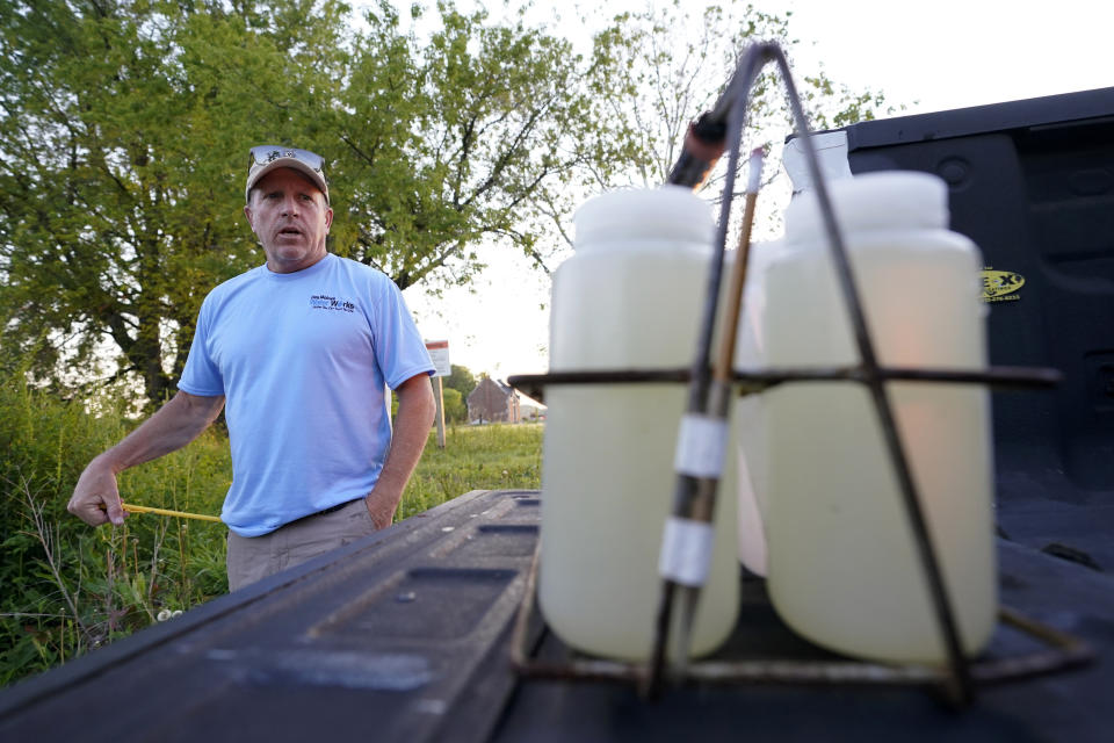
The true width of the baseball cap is 0.2 m.
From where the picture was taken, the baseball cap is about 1.6 m away.
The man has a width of 0.5 m.
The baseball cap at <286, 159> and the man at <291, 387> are 0.5 m apart.
